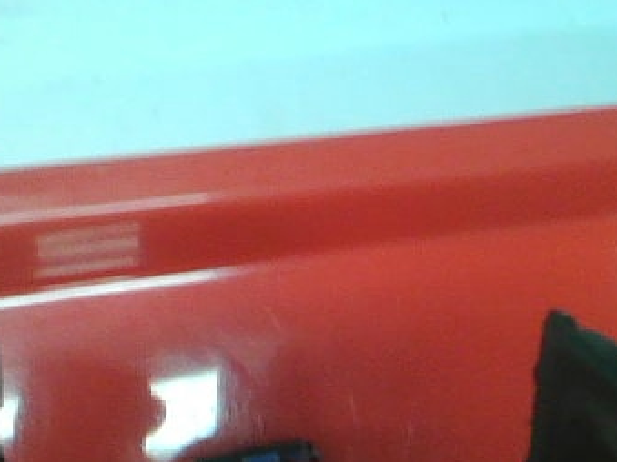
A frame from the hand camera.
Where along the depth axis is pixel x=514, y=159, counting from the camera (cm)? 22.9 cm
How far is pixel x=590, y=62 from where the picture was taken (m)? 0.272 m
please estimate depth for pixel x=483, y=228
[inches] 9.9 in
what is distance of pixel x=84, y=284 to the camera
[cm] 22.5 cm
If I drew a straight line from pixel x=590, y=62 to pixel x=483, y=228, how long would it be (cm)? 6.5 cm
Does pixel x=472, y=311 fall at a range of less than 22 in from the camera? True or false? true
